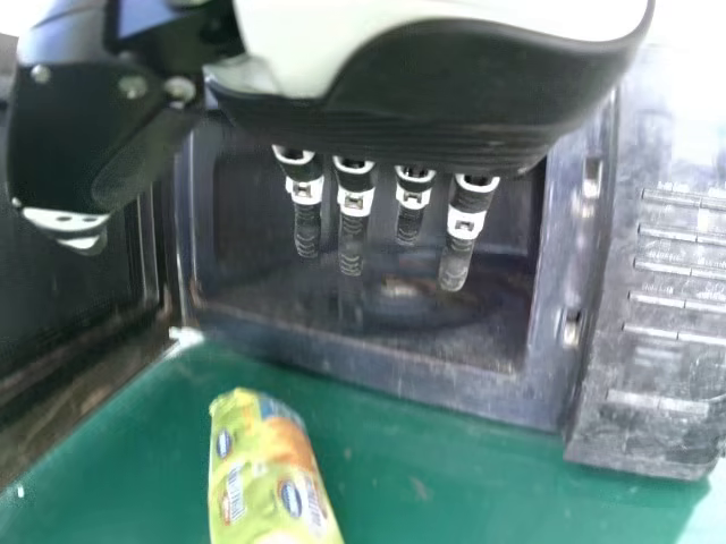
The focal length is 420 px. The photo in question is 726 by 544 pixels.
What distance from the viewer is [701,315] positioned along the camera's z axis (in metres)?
0.176

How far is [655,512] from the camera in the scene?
7.17 inches

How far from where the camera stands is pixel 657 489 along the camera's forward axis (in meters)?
0.198

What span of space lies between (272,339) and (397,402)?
0.419ft

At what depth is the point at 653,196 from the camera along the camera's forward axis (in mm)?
181

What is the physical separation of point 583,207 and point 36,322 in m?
0.393

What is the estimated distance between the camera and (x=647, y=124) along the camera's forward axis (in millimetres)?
177

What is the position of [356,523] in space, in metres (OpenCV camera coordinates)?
(-0.013, 0.158, 0.203)

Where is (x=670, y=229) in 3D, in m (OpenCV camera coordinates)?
(0.149, -0.008, 0.179)

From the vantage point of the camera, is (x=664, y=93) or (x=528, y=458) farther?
(x=528, y=458)

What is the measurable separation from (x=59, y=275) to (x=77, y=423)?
11.8 cm

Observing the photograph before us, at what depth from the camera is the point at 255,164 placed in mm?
364

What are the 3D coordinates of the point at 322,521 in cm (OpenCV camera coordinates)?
(-2.4, 11.8, 15.1)

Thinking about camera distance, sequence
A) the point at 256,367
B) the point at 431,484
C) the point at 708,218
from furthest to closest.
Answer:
1. the point at 256,367
2. the point at 431,484
3. the point at 708,218

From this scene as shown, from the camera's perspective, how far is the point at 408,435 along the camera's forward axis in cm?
27.4

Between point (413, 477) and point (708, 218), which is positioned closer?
point (708, 218)

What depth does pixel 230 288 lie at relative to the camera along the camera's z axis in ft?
1.296

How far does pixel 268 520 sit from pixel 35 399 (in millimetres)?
226

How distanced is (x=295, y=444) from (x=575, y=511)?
0.170 metres

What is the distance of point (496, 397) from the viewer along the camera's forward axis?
0.275 metres

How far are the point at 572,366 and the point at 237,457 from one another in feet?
0.677

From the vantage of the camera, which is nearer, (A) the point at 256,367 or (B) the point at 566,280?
(B) the point at 566,280

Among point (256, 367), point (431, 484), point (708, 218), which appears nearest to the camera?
point (708, 218)
